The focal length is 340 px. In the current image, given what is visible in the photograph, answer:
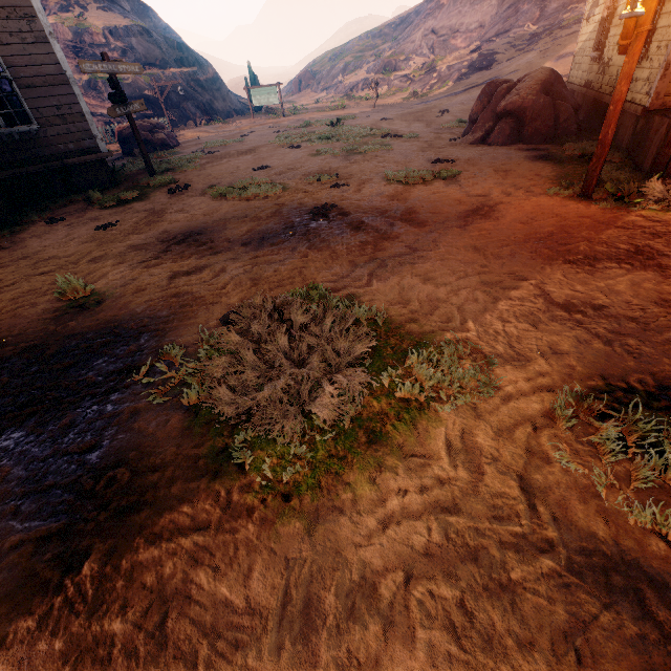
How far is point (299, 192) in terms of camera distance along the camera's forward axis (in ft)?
27.5

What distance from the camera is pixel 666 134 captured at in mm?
5961

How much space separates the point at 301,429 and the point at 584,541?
71.5 inches

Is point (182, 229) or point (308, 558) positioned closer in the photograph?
point (308, 558)

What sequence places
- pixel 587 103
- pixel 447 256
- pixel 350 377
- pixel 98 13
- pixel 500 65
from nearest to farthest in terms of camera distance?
pixel 350 377
pixel 447 256
pixel 587 103
pixel 500 65
pixel 98 13

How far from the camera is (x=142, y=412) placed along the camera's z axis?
9.36 ft

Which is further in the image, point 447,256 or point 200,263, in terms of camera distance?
point 200,263

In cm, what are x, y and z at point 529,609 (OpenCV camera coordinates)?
(95, 134, 164)

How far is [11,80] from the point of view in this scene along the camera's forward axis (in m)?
8.41

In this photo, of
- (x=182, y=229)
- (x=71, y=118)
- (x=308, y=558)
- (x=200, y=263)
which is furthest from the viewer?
(x=71, y=118)

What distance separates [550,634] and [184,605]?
181 cm

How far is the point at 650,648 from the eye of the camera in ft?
4.97

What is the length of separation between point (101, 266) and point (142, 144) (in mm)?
7423

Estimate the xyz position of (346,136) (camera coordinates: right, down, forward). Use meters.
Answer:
(0.48, -8.71, 14.70)

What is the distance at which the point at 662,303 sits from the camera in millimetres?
3453

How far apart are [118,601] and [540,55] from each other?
31.0 m

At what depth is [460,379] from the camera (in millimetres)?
2820

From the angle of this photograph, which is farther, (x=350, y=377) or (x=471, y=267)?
(x=471, y=267)

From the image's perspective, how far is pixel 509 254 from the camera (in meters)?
4.65

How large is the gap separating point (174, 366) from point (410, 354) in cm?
230

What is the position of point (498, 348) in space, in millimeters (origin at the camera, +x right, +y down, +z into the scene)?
(1527, 123, 3143)

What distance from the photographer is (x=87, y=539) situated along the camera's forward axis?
2057 millimetres

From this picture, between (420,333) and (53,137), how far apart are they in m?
11.9
